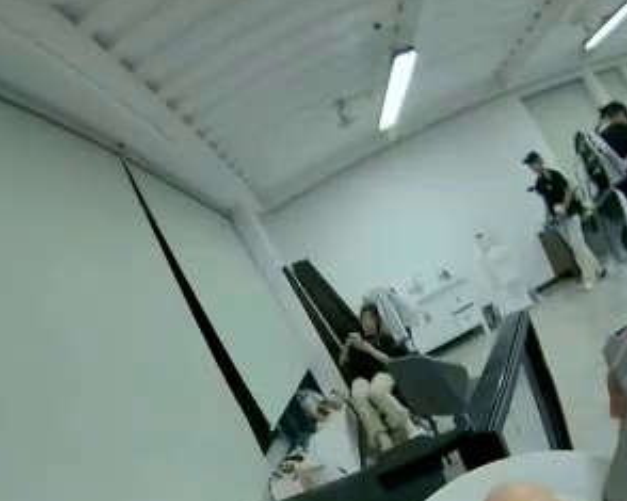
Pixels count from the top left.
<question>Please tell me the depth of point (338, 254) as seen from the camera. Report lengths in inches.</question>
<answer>178.0 inches or so.</answer>
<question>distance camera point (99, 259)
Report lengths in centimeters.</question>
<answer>Approximately 115.0 centimeters.</answer>
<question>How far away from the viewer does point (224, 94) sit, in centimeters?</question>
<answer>Looks like 255.3 centimeters.</answer>
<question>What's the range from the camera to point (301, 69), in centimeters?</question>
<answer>I'd say 275.3 centimeters.</answer>
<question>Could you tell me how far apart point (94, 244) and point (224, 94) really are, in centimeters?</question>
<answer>I get 182.6 centimeters.</answer>
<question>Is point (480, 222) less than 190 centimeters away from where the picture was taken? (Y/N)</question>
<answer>N</answer>
